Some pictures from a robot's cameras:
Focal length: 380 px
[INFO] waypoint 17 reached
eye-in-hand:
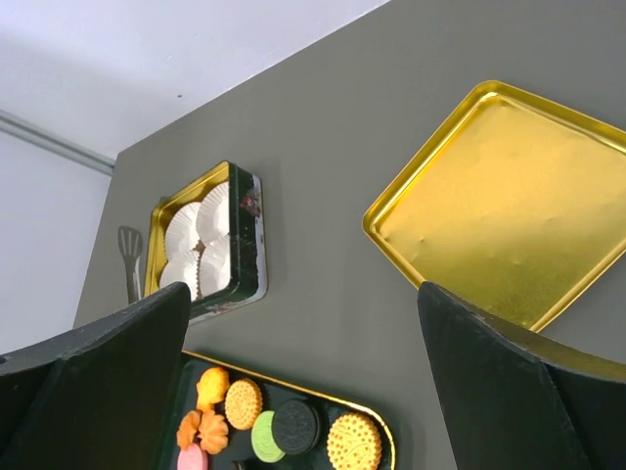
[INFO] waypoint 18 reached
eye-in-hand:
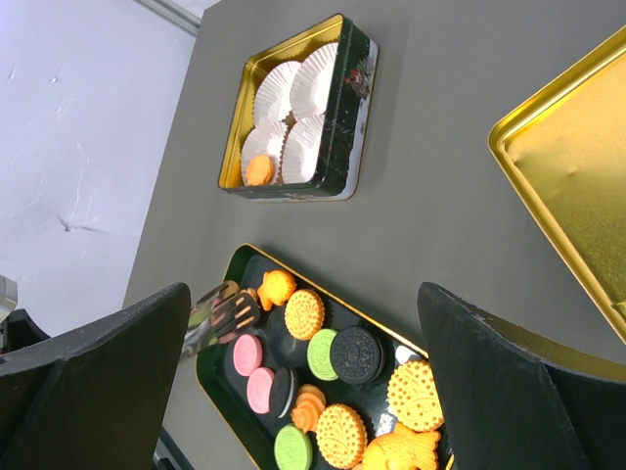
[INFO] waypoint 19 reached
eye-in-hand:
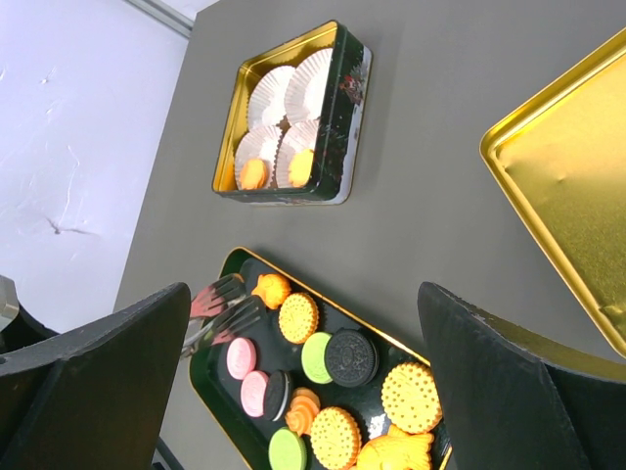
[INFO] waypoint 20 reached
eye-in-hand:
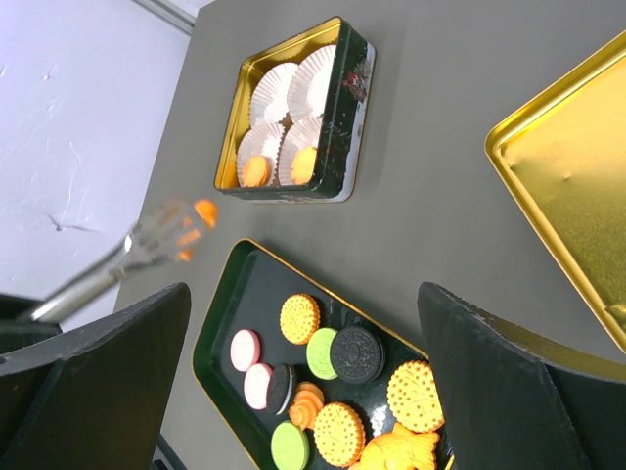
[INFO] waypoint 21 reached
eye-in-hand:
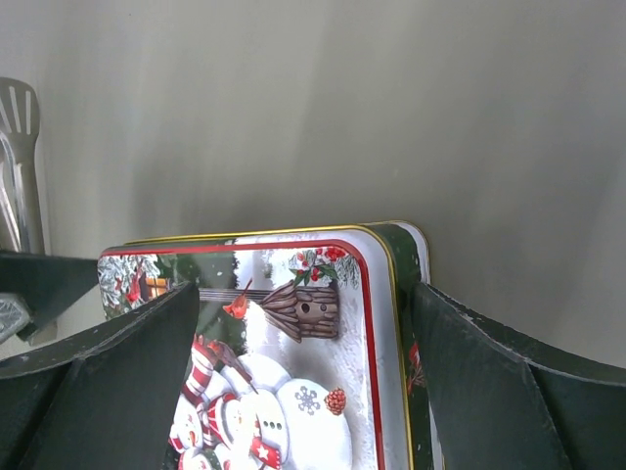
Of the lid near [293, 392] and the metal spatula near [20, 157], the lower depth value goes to the lid.
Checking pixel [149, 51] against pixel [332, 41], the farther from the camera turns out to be pixel [149, 51].
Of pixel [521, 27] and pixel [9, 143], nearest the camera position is pixel [521, 27].
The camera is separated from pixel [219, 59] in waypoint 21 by 0.241 meters.
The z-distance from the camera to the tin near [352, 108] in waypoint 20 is 0.370 meters.
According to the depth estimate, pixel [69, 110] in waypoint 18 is 0.696 meters from the camera.
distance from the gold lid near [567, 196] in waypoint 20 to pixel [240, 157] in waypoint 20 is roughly 0.352 meters
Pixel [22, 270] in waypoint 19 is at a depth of 0.712 meters.
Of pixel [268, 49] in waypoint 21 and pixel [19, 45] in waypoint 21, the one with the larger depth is pixel [19, 45] in waypoint 21.
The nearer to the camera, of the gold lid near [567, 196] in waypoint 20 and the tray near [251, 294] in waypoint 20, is the gold lid.
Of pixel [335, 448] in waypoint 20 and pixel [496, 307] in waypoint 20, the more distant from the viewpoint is pixel [335, 448] in waypoint 20.
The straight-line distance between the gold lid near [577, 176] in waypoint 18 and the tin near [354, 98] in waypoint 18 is 0.202 meters.
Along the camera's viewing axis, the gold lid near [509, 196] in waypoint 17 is 0.300 meters out.
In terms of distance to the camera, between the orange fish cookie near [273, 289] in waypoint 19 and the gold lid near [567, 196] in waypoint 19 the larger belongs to the orange fish cookie.
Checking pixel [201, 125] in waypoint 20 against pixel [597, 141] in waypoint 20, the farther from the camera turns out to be pixel [201, 125] in waypoint 20.
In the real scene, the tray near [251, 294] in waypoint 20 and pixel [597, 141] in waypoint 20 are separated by 0.352 meters, point to point.
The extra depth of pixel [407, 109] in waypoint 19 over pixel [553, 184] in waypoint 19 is 0.101 meters.
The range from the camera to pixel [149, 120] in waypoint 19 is 0.790 meters.
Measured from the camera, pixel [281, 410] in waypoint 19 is 0.344 meters away.
